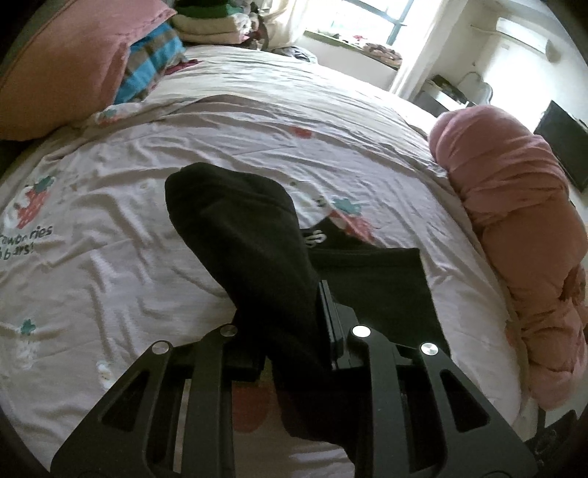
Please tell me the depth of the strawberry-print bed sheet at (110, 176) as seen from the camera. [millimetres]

roughly 267 millimetres

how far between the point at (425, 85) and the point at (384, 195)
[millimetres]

roughly 2932 millimetres

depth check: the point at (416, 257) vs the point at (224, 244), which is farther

the point at (416, 257)

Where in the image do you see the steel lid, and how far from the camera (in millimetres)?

I can't find the steel lid in this picture.

